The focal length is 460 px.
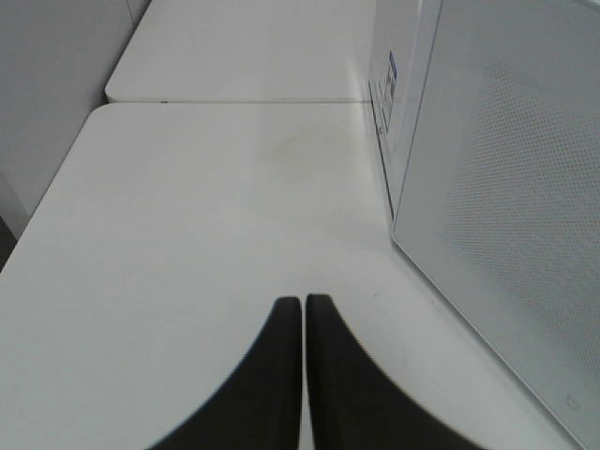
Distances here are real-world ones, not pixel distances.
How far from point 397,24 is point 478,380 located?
0.294 metres

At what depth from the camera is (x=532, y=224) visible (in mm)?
267

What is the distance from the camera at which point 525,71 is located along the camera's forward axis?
0.235 metres

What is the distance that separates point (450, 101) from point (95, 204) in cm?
35.4

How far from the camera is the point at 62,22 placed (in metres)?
0.507

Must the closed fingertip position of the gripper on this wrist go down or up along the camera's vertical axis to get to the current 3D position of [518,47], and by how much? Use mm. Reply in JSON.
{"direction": "up", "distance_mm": 110}

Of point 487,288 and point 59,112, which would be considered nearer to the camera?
point 487,288

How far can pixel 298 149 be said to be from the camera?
52.6cm

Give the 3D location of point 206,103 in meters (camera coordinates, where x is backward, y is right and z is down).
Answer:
(-0.590, -0.117, -0.128)

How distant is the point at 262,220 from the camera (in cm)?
45.2

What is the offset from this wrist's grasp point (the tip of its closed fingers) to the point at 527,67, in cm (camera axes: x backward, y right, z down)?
(-11.3, 11.5, -10.0)

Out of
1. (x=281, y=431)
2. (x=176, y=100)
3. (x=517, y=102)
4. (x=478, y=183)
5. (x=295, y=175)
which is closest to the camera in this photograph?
(x=281, y=431)

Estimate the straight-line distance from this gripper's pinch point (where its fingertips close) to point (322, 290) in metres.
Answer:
0.280

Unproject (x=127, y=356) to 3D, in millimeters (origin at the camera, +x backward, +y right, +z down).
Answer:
(-357, -131, 116)

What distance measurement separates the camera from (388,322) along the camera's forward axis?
0.375 meters

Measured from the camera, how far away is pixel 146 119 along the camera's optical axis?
567 mm

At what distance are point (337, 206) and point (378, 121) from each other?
0.126 metres

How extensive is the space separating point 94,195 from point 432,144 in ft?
1.121

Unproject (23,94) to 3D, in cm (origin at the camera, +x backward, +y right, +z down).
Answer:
(-44.1, -25.9, -10.4)

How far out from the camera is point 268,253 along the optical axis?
42.4cm

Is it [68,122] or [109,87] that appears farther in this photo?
[109,87]

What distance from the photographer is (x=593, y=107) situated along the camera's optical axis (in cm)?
21.0

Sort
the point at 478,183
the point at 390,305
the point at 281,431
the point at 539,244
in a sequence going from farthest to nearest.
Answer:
the point at 390,305 → the point at 478,183 → the point at 539,244 → the point at 281,431

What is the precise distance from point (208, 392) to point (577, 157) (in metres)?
0.279

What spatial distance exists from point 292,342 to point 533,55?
0.670 feet

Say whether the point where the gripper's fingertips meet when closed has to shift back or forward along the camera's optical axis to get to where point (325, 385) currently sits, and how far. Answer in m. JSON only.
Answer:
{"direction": "back", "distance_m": 0.042}

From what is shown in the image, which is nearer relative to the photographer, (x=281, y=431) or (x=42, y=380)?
(x=281, y=431)
